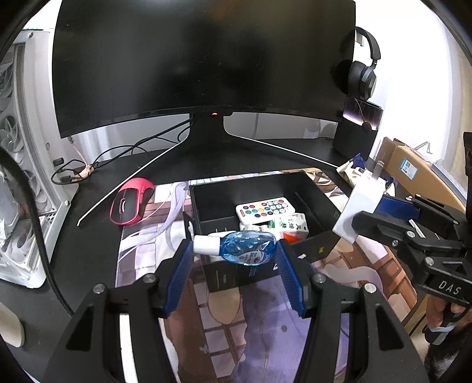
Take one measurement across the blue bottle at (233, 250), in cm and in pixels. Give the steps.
Physical span ~ 2.2 cm
Endpoints: (233, 263), (235, 231)
Apparent span = sqrt((235 - 233)**2 + (263 - 231)**2) = 32 px
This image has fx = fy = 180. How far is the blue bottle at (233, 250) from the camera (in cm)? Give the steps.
Depth = focal length * physical span / apparent span = 180 * 2.2 / 32 = 12.4 cm
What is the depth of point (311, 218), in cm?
25.7
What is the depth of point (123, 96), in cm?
21.8
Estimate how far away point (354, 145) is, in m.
0.442
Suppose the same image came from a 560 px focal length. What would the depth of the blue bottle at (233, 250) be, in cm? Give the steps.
Depth = focal length * physical span / apparent span = 560 * 2.2 / 32 = 38.5 cm
